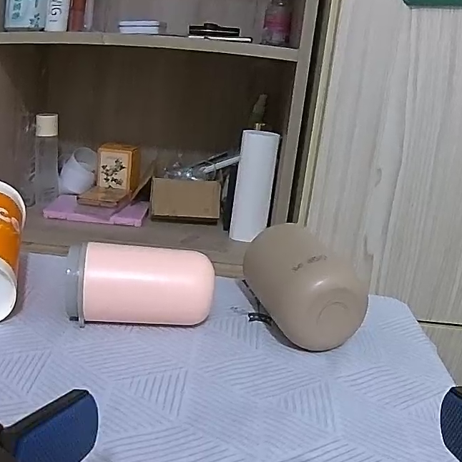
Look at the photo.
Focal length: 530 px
For a 3.6 centimeters opening, is the pink tumbler narrow enough? Return a boolean. Answer: False
How far does the cardboard box @ (176, 199) sit from the white roll @ (259, 146)? Answer: Approximately 17.6 centimeters.
What is the true length of the pink tumbler, not its size in pixels? Answer: Around 11.5 centimeters long.
Next: the pink tumbler or the cardboard box @ (176, 199), which is closer to the camera? Answer: That's the pink tumbler.
i need the depth for the white roll @ (259, 146) Answer: I'd say 81.8 centimeters.
